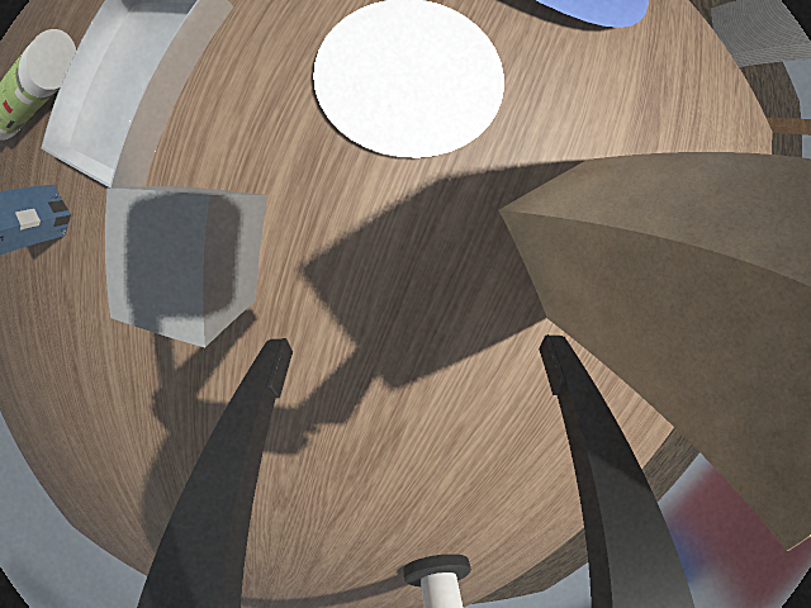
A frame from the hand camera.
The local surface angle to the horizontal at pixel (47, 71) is 90 deg.
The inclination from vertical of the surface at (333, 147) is 90 deg.
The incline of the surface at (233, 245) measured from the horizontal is 90 deg.
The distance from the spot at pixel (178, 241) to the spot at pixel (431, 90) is 14 centimetres.
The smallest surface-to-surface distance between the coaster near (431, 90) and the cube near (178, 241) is 5 centimetres.
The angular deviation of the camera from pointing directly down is 20 deg.
